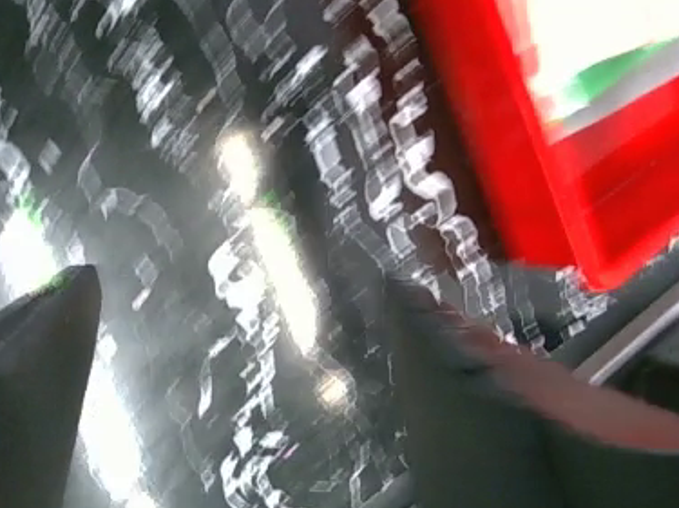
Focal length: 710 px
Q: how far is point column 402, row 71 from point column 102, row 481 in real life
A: ~337 millimetres
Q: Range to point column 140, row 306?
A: Approximately 398 millimetres.
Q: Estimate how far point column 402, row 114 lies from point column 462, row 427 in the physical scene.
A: Somewhere around 432 millimetres.
